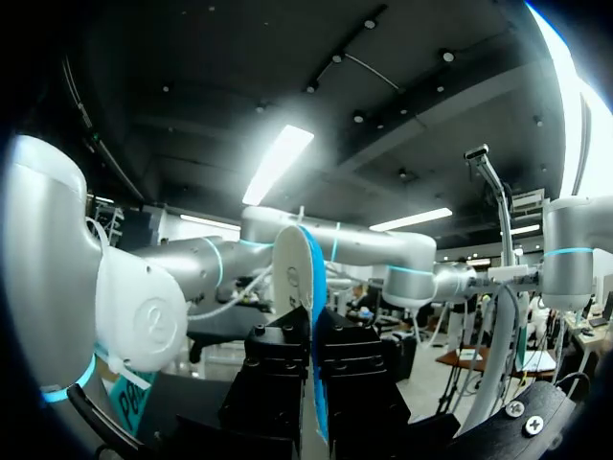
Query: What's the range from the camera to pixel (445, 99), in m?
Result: 1.256 meters
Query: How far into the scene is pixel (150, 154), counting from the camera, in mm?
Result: 3172 millimeters
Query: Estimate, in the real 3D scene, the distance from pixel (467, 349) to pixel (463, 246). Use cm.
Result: 600.8 centimeters
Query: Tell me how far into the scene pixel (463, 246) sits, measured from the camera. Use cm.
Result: 538.3 centimeters
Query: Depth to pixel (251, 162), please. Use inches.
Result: 139.3 inches
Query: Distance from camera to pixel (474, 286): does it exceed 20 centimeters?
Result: Yes
